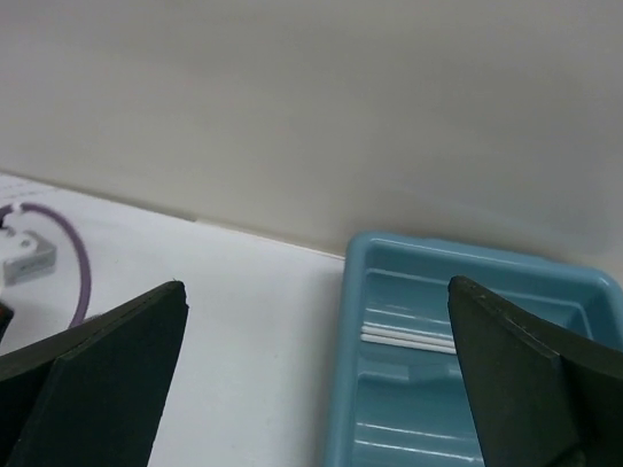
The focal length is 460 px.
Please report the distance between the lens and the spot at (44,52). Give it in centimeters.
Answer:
43.1 cm
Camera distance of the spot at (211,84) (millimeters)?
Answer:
417 mm
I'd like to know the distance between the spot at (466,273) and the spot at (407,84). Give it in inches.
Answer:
8.4 in
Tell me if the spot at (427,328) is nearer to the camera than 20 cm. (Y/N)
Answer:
N
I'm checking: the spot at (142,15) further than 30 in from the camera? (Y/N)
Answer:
N
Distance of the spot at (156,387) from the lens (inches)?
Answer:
4.9 in
